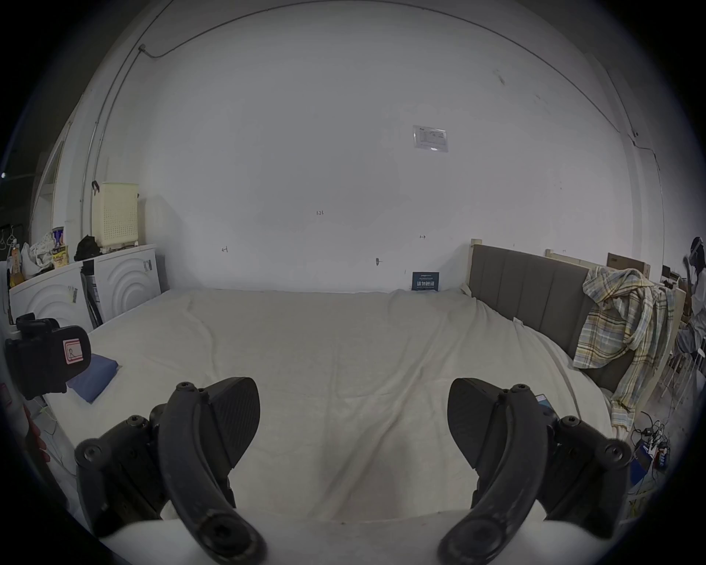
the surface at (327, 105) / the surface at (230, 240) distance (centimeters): 106
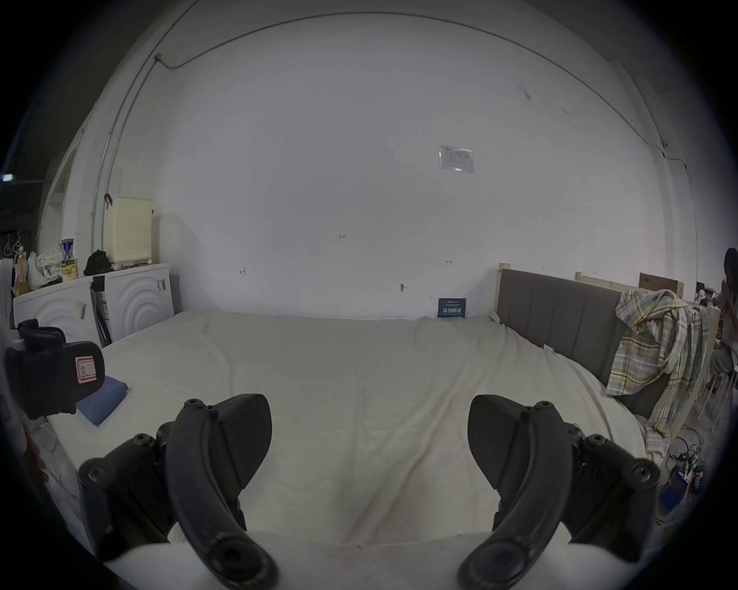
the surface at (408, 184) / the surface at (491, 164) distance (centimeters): 59
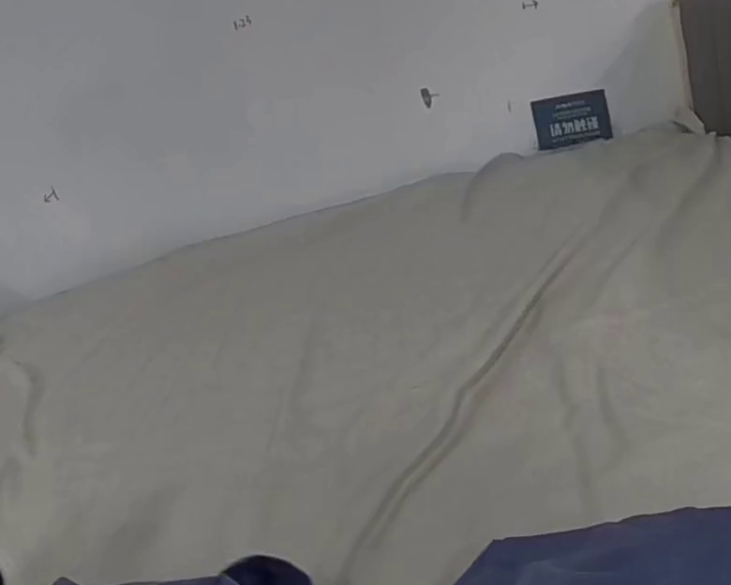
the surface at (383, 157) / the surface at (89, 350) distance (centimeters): 75
